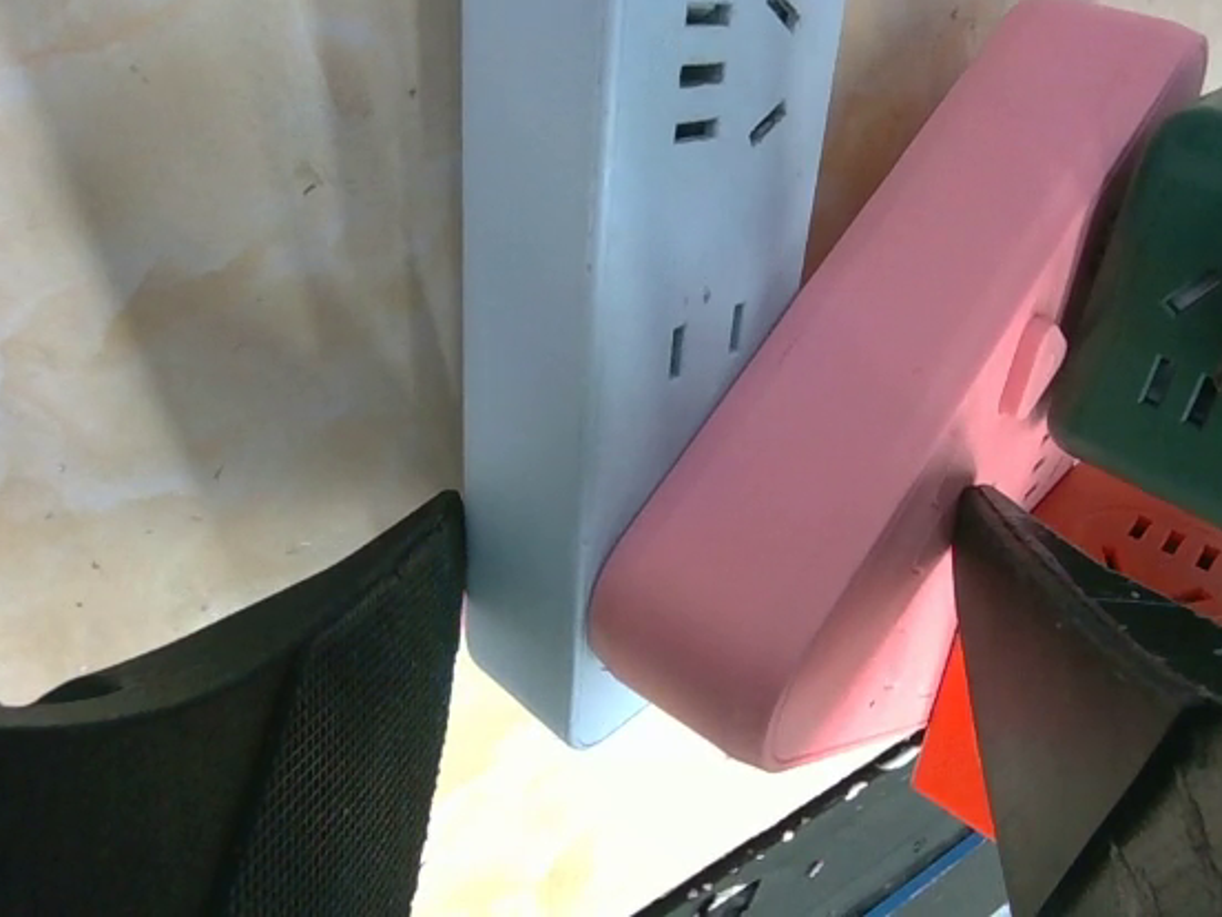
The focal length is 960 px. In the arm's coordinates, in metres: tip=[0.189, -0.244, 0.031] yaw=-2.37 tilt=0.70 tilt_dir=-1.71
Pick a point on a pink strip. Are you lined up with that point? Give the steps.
Pink strip: pixel (891, 406)
Where the gripper would land if lowered straight down: (715, 509)
Offset right in the image ≈ 0.013 m
Offset up in the image ≈ 0.025 m
Image right, in the arm's axes = (cos(yaw), sin(yaw)) = (cos(-2.37), sin(-2.37)) = (-0.717, -0.697)
Image up, in the arm's axes = (-sin(yaw), cos(yaw)) = (0.697, -0.717)
Move = offset right · image right + offset up · image up = 0.013 · (-0.717, -0.697) + 0.025 · (0.697, -0.717) = (0.008, -0.027) m
Goal = tip + move = (0.189, -0.244) + (0.008, -0.027) = (0.197, -0.271) m
Length of the move = √(0.008² + (-0.027)²) = 0.028 m
Lined up (within 0.02 m)? 0.028 ≥ 0.02, so no
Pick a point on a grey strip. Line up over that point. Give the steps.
Grey strip: pixel (647, 187)
Where the gripper would land if lowered straight down: (715, 509)
Offset right in the image ≈ -0.016 m
Offset up in the image ≈ 0.056 m
Image right, in the arm's axes = (cos(yaw), sin(yaw)) = (cos(-2.37), sin(-2.37)) = (-0.717, -0.697)
Image up, in the arm's axes = (-sin(yaw), cos(yaw)) = (0.697, -0.717)
Move = offset right · image right + offset up · image up = -0.016 · (-0.717, -0.697) + 0.056 · (0.697, -0.717) = (0.051, -0.029) m
Goal = tip + move = (0.189, -0.244) + (0.051, -0.029) = (0.240, -0.273) m
Length of the move = √(0.051² + (-0.029)²) = 0.059 m
Lined up already (within 0.02 m)? 0.059 ≥ 0.02, so no
